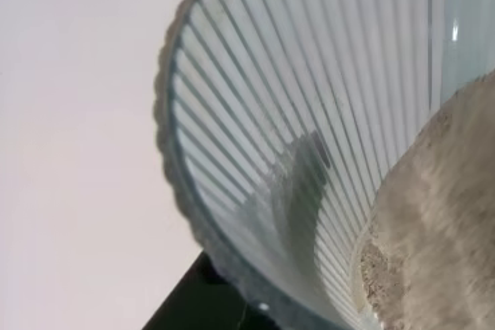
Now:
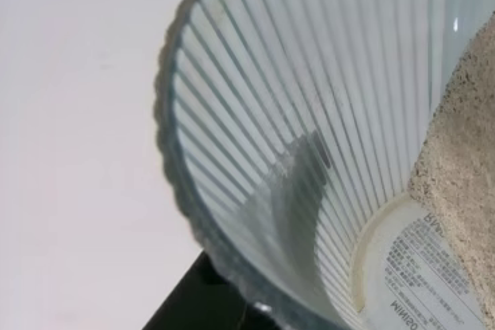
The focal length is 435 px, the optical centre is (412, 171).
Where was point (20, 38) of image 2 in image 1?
out of view
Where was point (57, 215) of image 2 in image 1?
out of view
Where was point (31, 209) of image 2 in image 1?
out of view
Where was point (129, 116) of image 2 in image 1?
[14, 129]
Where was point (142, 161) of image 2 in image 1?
[29, 183]
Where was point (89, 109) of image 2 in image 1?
out of view
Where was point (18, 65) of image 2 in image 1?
out of view
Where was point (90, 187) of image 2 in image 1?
out of view
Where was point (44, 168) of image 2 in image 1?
out of view
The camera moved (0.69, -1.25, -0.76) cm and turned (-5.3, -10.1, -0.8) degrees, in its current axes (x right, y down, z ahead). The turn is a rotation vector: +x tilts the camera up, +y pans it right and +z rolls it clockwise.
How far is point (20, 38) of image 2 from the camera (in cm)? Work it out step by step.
Same point in image 1: out of view, so can't triangulate
Depth by eye ≈ 24.2 cm
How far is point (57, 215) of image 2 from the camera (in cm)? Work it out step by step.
Same point in image 1: out of view, so can't triangulate
Depth by eye ≈ 26.4 cm
